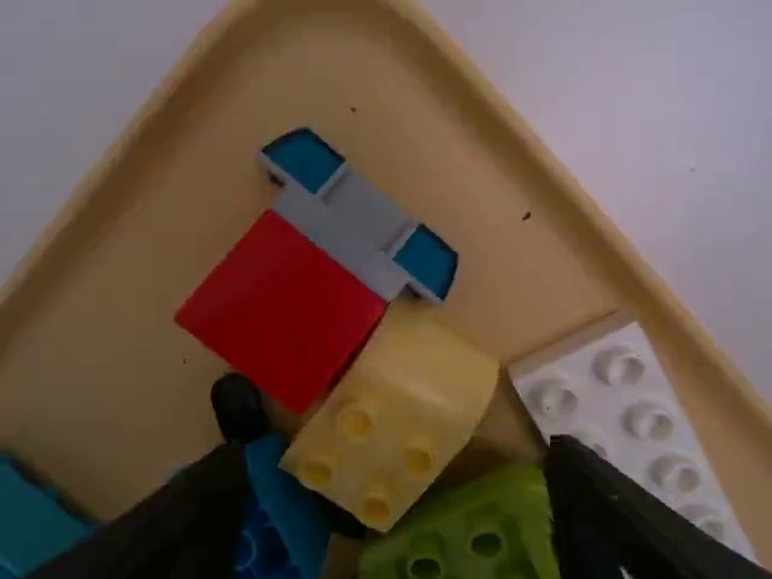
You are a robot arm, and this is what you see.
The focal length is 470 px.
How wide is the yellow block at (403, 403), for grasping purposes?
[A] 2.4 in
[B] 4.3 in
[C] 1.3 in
C
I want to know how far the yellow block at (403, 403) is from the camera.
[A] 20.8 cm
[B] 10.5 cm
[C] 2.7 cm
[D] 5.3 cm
B
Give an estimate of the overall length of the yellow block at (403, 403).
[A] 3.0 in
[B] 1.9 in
B
